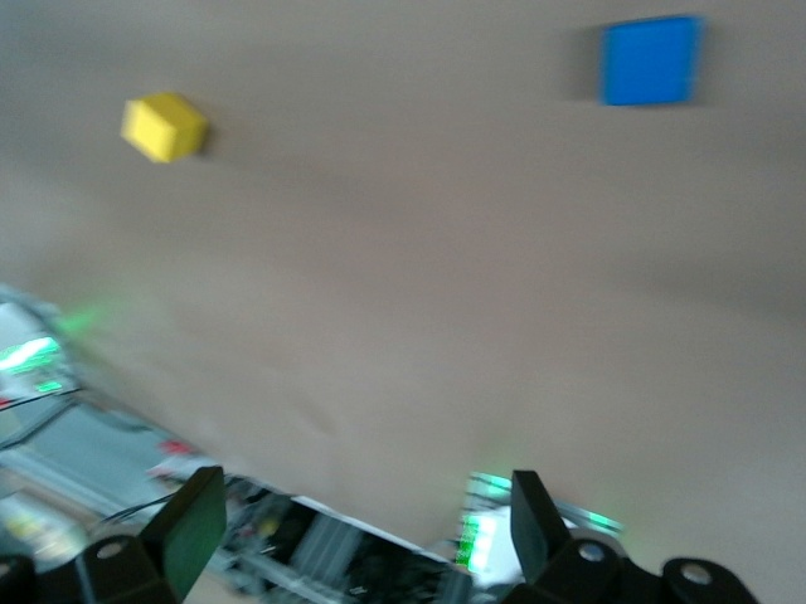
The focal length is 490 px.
How far in the gripper's pointing direction does the blue block lie beyond the fingertips? Measure in centimeters. A rough figure will do. Just the number.
17
Am I to the right of the blue block, meaning I should slide left?
no
In this camera frame, is the blue block above or below where the gripper is pointing, i.e. should it move up or down?
up
